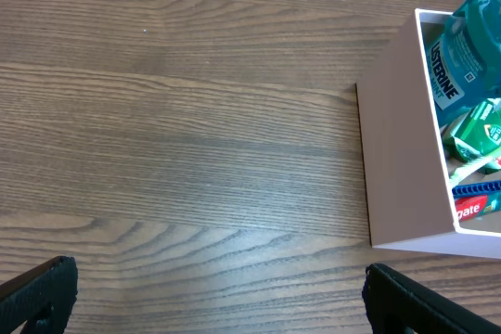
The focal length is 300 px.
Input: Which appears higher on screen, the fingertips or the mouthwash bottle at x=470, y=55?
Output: The mouthwash bottle at x=470, y=55 is higher in the picture.
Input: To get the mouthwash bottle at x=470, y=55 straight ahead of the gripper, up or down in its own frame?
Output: Go up.
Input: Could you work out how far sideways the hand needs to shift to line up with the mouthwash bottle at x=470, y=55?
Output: That's 18.0 centimetres right.
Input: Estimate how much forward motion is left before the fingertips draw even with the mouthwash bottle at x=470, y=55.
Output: 15.7 centimetres or so.
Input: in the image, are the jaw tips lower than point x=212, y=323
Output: No.
